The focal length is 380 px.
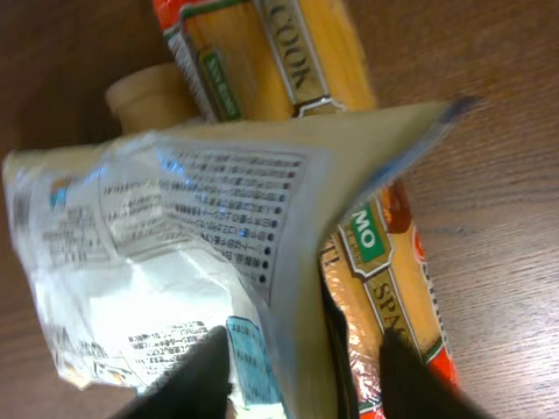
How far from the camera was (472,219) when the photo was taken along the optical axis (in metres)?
0.195

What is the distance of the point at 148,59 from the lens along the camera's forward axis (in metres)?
0.213

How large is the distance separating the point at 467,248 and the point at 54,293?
7.99 inches

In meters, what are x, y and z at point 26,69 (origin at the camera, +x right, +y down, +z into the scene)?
(-0.148, -0.082, 0.229)

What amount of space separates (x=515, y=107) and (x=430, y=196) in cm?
6.0

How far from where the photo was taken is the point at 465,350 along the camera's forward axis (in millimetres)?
210

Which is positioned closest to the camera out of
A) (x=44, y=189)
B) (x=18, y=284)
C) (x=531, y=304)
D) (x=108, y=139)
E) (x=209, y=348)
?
(x=209, y=348)

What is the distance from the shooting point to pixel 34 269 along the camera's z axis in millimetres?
177

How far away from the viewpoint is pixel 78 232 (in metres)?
0.156

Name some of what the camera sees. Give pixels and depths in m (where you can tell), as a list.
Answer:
- tan roll [149, 99]: 0.187 m
- pouch [167, 233]
- spaghetti pack [282, 58]

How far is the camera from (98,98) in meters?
0.224

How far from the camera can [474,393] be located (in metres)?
0.213

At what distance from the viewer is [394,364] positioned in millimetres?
72

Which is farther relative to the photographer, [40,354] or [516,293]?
[40,354]

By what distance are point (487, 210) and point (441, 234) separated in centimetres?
2.6

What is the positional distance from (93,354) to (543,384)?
9.29 inches

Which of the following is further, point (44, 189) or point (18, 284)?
point (18, 284)

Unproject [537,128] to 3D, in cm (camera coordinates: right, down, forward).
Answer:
(13.0, -4.1, 18.1)
